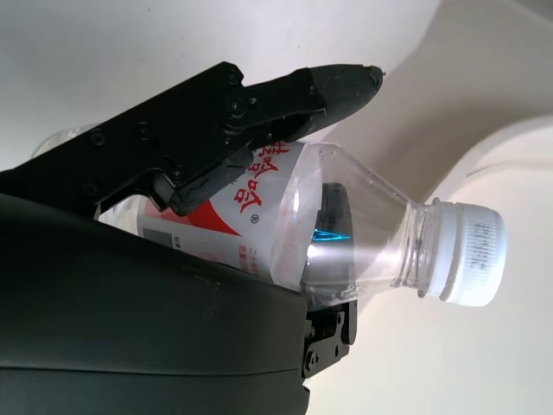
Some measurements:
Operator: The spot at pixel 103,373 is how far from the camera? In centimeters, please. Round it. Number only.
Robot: 5
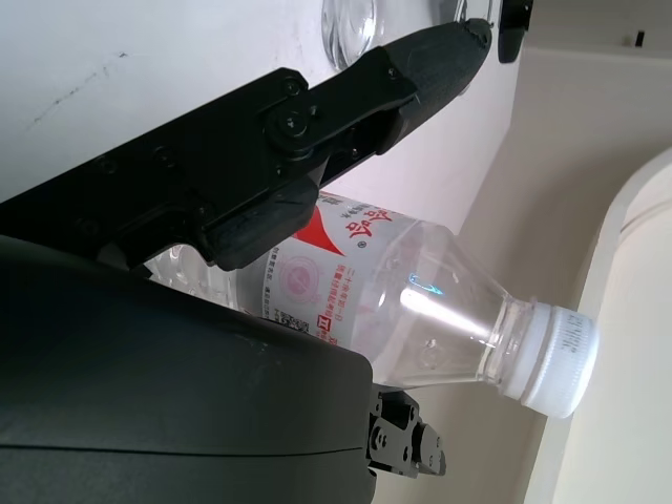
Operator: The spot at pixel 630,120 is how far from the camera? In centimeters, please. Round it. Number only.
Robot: 96
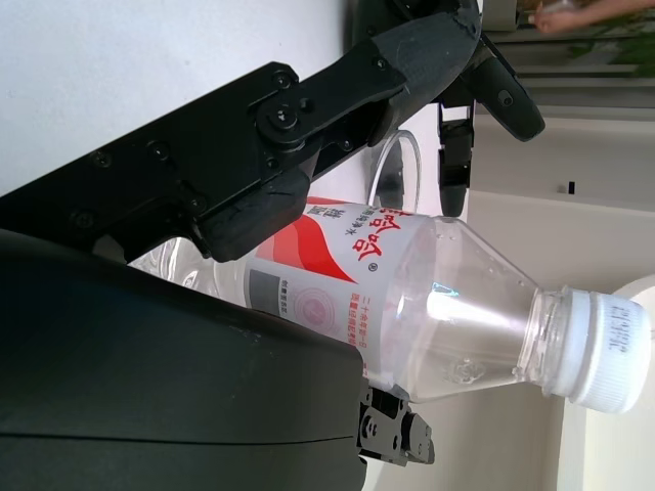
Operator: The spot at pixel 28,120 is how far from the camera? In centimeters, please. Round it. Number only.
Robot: 12
